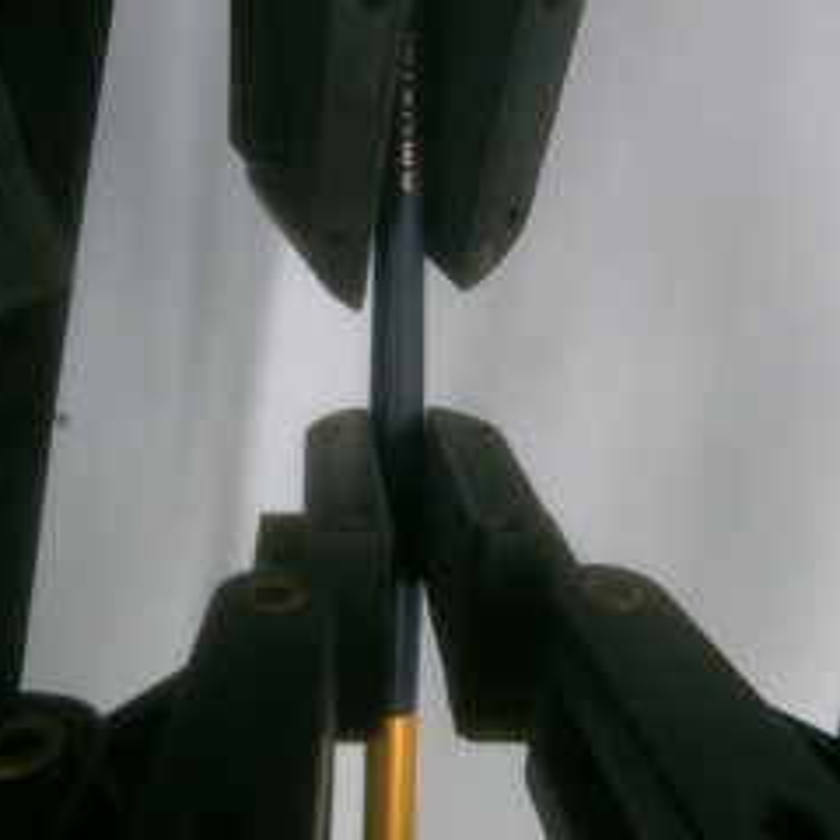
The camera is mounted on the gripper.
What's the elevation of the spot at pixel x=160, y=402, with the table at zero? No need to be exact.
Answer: About 0.00 m
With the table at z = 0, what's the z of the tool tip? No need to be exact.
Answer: About 0.07 m
